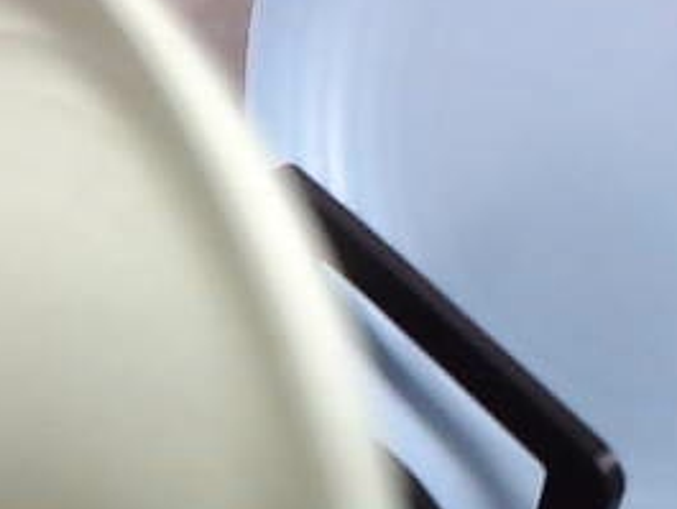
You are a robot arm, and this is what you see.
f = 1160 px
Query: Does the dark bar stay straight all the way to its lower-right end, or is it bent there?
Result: Bent at a corner
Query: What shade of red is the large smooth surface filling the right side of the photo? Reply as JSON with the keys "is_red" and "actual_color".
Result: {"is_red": false, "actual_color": "light blue"}
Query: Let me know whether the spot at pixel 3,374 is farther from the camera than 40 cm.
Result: No
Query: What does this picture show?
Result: A close-up of a blurry, pale cream-green rounded object on the left, with a dark angled bar beside it and a large, smooth light blue surface with a curved edge on the right.
